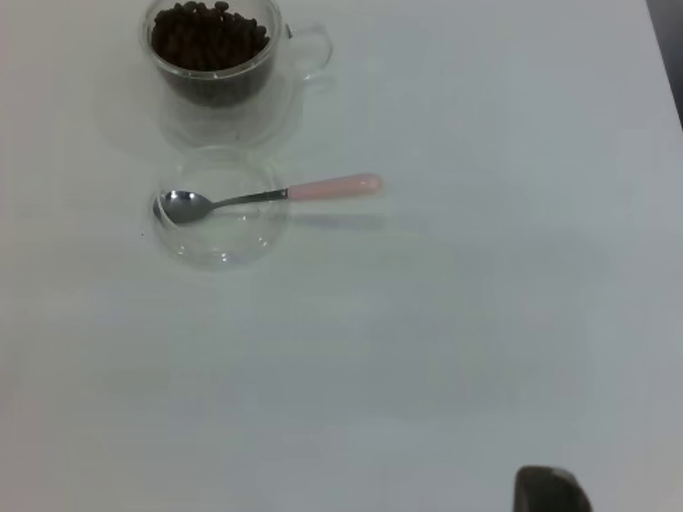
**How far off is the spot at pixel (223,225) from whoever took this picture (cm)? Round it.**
55 cm

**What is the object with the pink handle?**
It is a spoon.

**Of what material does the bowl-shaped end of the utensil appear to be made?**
It appears to be made of shiny metal.

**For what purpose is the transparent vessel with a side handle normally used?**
Holding and drinking beverages

